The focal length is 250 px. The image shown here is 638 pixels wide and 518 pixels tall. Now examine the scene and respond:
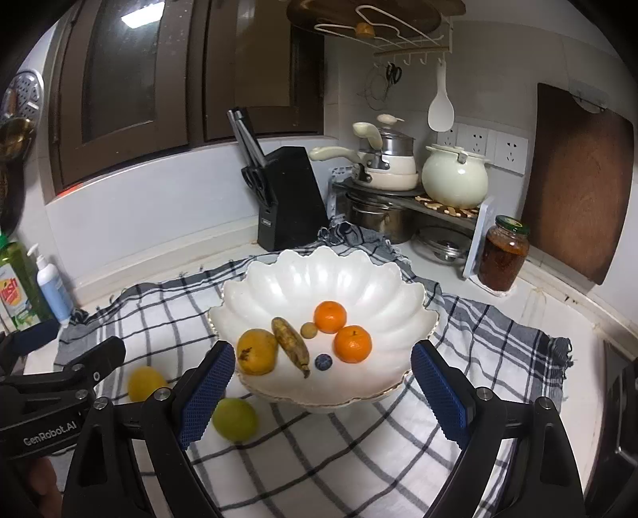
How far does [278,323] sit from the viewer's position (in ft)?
1.034

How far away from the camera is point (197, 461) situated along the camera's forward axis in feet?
0.575

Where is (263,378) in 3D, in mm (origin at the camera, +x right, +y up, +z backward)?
(-66, -117, -252)

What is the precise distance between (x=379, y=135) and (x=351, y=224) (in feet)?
0.763

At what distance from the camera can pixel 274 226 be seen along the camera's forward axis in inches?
20.09

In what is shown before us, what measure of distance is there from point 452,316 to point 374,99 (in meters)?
0.604

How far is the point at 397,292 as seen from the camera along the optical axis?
0.359 metres

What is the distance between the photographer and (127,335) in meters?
0.314

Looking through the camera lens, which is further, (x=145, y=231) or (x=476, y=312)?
(x=145, y=231)

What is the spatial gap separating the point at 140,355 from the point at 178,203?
1.091ft

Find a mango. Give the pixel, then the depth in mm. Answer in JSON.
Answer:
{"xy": [257, 357], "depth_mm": 244}

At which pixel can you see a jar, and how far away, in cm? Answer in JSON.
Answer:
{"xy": [503, 259], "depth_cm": 38.9}

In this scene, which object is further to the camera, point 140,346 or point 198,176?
point 198,176

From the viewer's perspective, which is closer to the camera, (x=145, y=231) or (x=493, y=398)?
(x=493, y=398)

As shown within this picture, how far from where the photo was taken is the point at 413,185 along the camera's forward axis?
1.778ft

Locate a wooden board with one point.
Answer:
[578, 179]

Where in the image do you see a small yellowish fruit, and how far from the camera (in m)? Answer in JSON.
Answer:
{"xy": [309, 330], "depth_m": 0.320}

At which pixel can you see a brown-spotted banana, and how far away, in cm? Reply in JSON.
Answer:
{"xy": [291, 345], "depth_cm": 28.2}

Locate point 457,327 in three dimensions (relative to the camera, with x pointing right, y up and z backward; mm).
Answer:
(215, -85, -344)

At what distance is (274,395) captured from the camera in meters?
0.196

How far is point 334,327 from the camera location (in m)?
0.324

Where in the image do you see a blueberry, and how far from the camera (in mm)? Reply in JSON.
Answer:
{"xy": [323, 362], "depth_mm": 279}

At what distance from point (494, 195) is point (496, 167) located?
7.3 centimetres
